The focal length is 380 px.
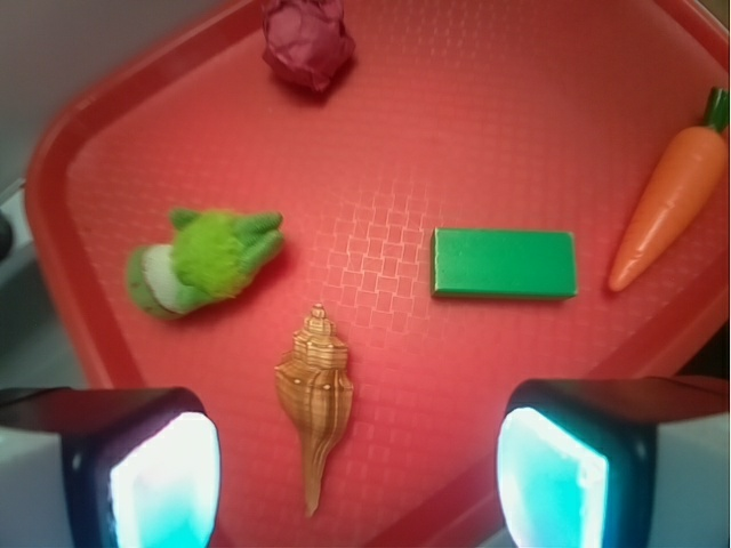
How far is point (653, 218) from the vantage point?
15.9 cm

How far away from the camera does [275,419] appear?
17.0 centimetres

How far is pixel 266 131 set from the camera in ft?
0.69

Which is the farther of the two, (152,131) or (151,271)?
(152,131)

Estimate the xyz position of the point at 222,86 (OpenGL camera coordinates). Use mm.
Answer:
(-76, 117, -223)

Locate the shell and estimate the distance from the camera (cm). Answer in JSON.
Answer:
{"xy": [314, 403], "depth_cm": 14.1}

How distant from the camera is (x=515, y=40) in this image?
208 mm

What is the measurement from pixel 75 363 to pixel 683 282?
315mm

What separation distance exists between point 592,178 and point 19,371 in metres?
0.33

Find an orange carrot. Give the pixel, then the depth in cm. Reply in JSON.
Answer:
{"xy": [669, 204], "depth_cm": 15.7}

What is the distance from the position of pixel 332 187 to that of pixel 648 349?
0.539 ft

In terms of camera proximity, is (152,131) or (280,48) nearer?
(280,48)

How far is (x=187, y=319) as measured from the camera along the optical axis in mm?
187

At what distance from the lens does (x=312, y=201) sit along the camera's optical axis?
0.642 feet

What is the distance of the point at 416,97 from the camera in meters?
0.20

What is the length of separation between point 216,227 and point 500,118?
0.16 m

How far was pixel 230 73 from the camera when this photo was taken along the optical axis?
0.737 ft

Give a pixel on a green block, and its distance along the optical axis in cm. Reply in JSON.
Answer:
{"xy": [504, 264], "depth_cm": 16.1}

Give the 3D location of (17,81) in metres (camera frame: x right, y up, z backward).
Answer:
(-0.196, 0.118, -0.199)

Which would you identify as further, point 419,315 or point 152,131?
point 152,131
